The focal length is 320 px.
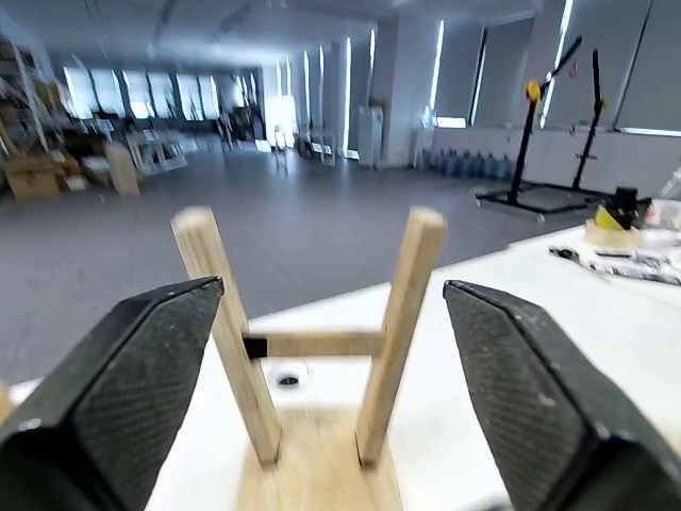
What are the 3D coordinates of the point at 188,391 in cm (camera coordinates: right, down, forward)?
(-3.8, 3.0, 8.1)

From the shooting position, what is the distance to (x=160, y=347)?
0.069 metres

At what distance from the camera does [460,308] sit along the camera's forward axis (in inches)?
3.55

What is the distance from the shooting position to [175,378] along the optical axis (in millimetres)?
74

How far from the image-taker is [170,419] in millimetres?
72

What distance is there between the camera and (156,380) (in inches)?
2.65

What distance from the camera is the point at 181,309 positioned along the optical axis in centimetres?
7.8

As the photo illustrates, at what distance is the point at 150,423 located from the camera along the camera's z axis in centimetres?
6.5

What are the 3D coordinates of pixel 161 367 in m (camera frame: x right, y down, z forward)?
(-0.039, 0.020, 0.069)

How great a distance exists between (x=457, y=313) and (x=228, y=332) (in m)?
0.136

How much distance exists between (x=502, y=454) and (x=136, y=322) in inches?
3.13

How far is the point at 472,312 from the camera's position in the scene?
3.22 inches

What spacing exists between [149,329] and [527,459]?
0.077 meters

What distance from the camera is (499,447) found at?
69 mm

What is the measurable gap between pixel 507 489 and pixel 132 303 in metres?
0.087

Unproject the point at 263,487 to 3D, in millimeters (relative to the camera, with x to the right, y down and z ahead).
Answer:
(-61, 167, 252)
